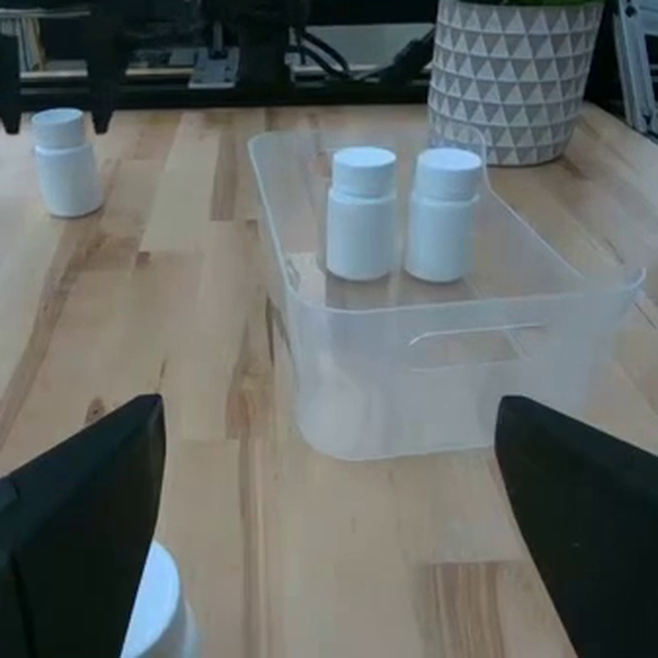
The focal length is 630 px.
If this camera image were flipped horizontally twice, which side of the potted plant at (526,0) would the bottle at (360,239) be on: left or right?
left
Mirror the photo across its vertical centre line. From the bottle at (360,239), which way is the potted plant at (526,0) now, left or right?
left
